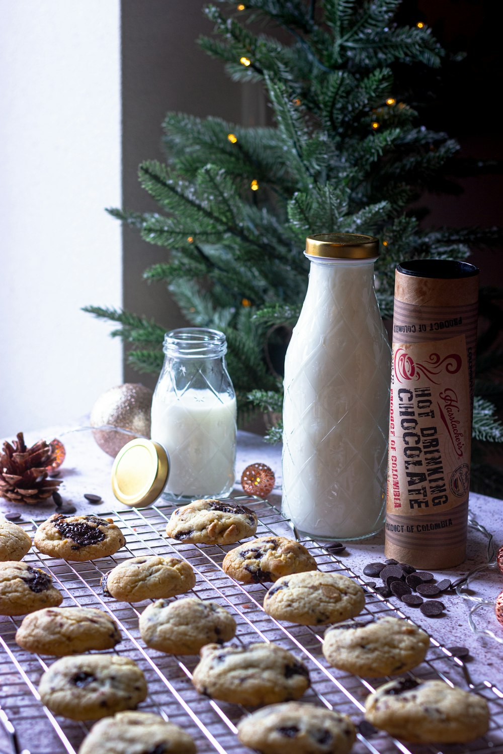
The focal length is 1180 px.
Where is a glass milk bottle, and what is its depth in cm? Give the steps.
Location: (336, 394)
Edge pixels: (332, 537), (341, 233)
Size in the image = sqrt((341 - 332)**2 + (537 - 233)**2) = 304 px
Real size ~ 23.0 cm
Depth = focal length * real size / size in the image = 1180 * 23.0 / 304 = 89.3 cm
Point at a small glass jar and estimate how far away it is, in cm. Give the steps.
Location: (196, 414)
Edge pixels: (191, 327), (199, 497)
Size in the image = sqrt((199 - 191)**2 + (497 - 327)**2) = 170 px
Real size ~ 14.2 cm
Depth = focal length * real size / size in the image = 1180 * 14.2 / 170 = 98.6 cm
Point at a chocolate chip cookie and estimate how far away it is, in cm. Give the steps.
Location: (427, 711)
Edge pixels: (365, 703), (489, 719)
Size in the image = sqrt((489 - 365)**2 + (719 - 703)**2) = 125 px
Real size ~ 7.1 cm
Depth = focal length * real size / size in the image = 1180 * 7.1 / 125 = 67.0 cm
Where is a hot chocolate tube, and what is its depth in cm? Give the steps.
Location: (432, 411)
Edge pixels: (425, 567), (436, 259)
Size in the image = sqrt((436 - 425)**2 + (567 - 259)**2) = 308 px
Real size ~ 22.0 cm
Depth = focal length * real size / size in the image = 1180 * 22.0 / 308 = 84.3 cm
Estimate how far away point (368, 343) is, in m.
0.889
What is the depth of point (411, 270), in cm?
83.3
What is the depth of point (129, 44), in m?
1.314
